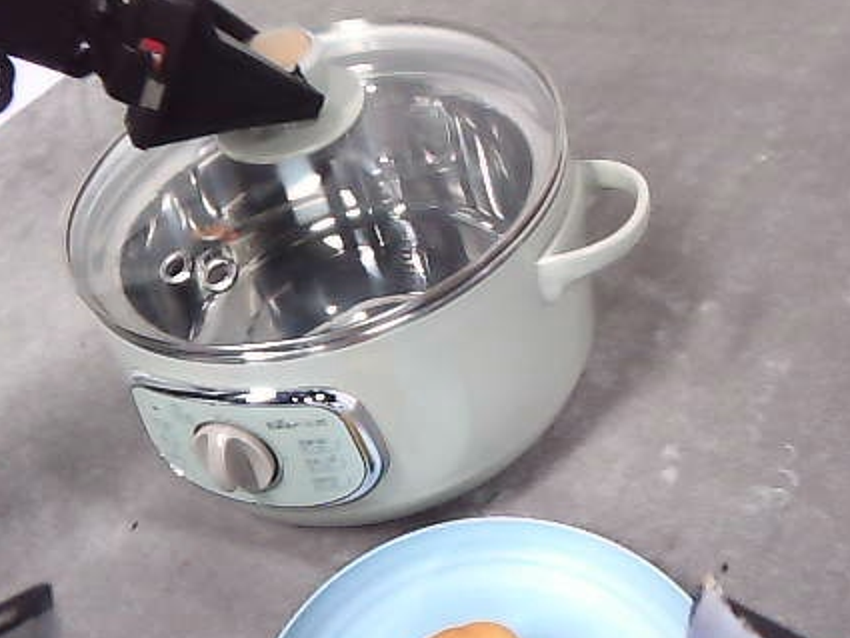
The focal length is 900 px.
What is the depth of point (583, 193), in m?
0.40
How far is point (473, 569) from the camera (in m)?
0.41
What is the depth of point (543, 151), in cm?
40.2
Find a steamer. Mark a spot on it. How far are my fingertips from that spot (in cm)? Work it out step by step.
Where the fingertips would meet: at (377, 609), depth ≈ 13.4 cm
Steamer: at (443, 419), depth ≈ 39.0 cm
Ahead = object depth - fingertip depth = 39.0 - 13.4 = 25.6 cm
Right of the fingertips ≈ 2.8 cm
Down from the fingertips ≈ -3.3 cm
Straight-line distance = √(ahead² + right² + down²) = √(25.6² + 2.8² + (-3.3)²) = 26.0 cm
